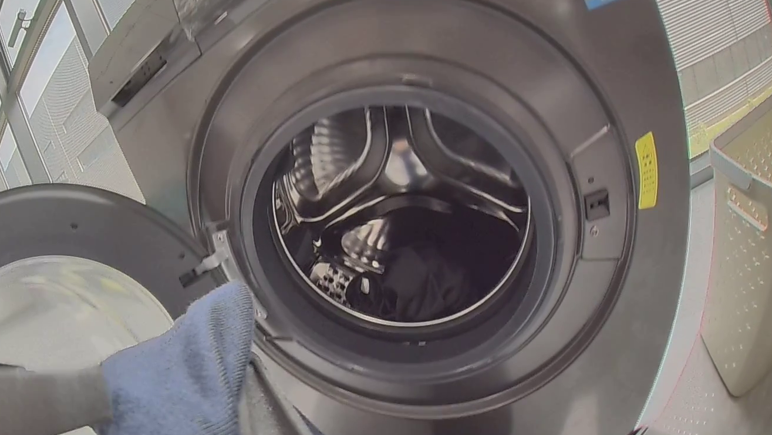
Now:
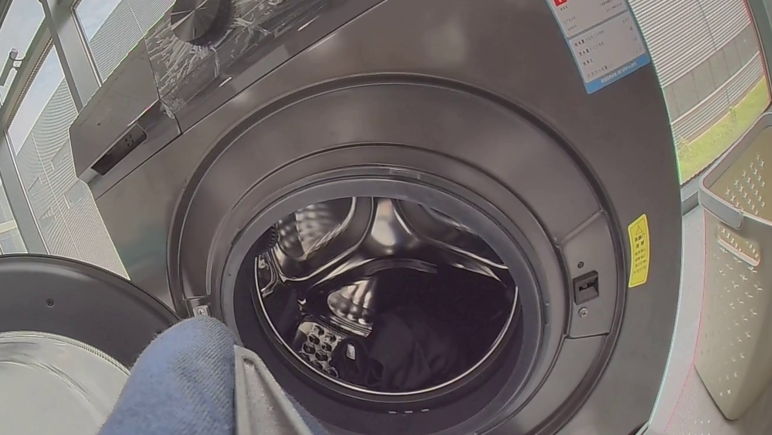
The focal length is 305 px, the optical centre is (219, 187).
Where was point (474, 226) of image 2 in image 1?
[486, 136]
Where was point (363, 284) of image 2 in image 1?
[377, 225]
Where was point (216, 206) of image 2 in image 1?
[235, 126]
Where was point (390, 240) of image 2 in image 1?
[404, 180]
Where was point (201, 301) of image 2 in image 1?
[220, 227]
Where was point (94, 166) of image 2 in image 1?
[114, 99]
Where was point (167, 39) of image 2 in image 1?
out of view
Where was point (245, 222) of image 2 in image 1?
[265, 138]
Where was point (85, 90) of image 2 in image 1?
[96, 43]
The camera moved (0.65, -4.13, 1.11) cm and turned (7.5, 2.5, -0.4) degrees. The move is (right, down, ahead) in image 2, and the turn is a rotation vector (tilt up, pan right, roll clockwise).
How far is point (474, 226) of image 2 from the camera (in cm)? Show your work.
Match in image 1: (486, 136)
Lens distortion: too large to triangulate
Estimated depth ≈ 17.6 cm
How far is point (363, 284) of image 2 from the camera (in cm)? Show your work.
Match in image 1: (377, 225)
Lens distortion: too large to triangulate
Estimated depth ≈ 52.4 cm
